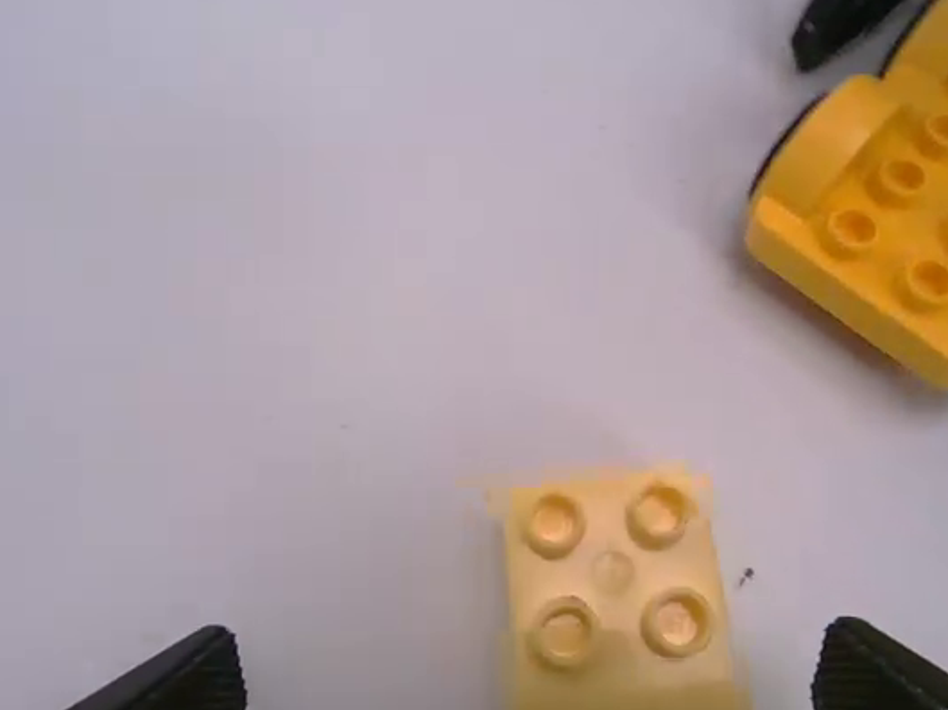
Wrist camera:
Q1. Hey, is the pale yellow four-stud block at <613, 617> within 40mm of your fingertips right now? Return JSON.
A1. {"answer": true}

